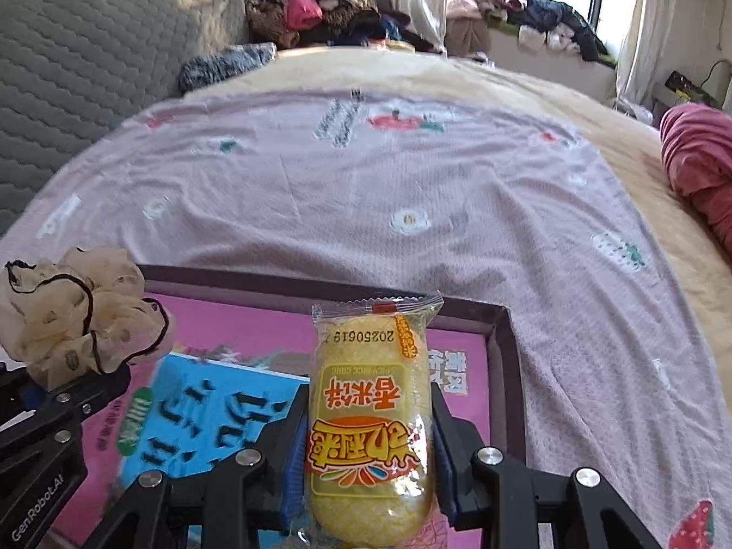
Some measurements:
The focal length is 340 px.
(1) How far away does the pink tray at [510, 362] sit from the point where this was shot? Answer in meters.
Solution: 0.188 meters
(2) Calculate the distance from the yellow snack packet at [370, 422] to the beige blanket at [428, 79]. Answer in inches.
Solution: 35.4 inches
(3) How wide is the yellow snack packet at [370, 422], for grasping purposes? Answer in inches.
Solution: 1.4 inches
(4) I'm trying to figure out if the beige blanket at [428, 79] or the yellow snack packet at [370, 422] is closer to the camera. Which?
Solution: the yellow snack packet
